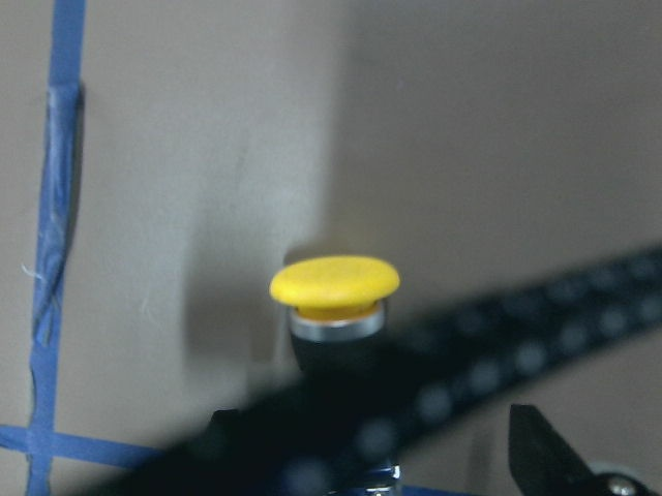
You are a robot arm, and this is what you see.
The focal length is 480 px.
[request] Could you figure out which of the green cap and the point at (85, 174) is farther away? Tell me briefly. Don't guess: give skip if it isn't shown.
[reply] skip
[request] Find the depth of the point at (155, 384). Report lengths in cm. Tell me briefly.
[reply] The point at (155, 384) sits 17.9 centimeters from the camera.
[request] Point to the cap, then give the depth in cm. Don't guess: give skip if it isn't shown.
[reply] (334, 285), 14.1 centimeters
